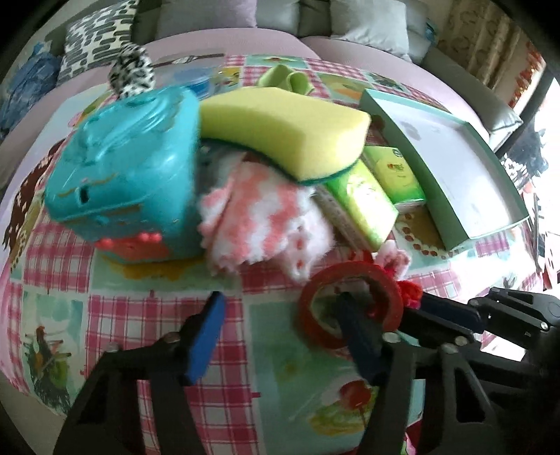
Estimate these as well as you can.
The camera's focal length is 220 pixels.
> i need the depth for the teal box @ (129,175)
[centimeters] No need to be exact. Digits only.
6
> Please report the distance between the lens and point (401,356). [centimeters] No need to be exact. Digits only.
6
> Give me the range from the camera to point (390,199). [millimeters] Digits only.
150
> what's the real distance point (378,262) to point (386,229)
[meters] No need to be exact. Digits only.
0.03
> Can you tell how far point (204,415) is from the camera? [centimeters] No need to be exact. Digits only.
9
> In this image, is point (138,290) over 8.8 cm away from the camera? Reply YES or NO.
YES
